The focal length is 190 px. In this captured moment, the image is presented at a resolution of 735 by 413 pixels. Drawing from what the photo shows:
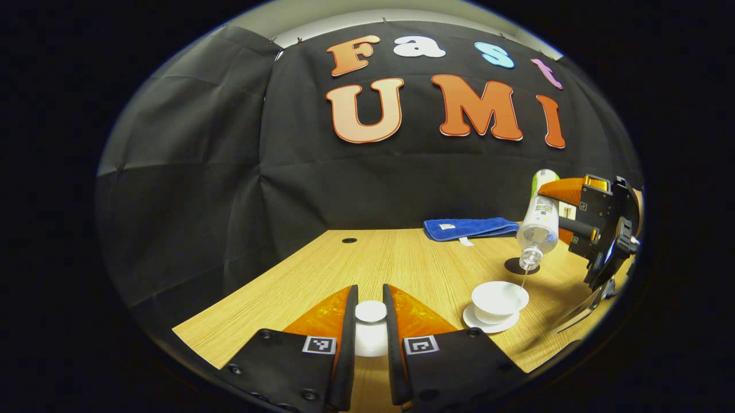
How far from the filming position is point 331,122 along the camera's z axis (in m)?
0.65

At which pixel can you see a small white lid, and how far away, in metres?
(370, 312), 0.101 metres

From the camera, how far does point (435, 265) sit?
0.42 m

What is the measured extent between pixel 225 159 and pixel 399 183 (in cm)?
65.0

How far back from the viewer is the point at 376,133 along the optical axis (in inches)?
24.98

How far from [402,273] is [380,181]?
0.41 m

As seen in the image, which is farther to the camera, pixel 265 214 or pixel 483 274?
pixel 265 214

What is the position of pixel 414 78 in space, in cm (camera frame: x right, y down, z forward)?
(18.5, -58.5, 52.9)

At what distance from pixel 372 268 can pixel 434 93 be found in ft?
2.39

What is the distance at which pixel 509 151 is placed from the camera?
20.69 inches

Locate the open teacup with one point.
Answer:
[498, 299]

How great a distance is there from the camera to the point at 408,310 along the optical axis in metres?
0.10

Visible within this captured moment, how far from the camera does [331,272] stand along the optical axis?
41.8 centimetres

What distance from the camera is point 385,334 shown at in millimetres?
84

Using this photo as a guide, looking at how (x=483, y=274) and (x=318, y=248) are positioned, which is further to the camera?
(x=318, y=248)

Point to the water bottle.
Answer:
(538, 221)

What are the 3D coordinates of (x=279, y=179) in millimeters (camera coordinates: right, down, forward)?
(-366, -144, 688)

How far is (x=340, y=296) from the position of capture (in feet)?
0.40

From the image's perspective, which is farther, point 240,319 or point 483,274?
point 483,274

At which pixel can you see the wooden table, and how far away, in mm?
[321,269], 429 mm

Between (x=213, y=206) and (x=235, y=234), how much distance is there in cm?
14.0

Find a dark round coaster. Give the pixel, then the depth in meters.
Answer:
[514,265], 0.322 meters

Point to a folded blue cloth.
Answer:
(469, 228)
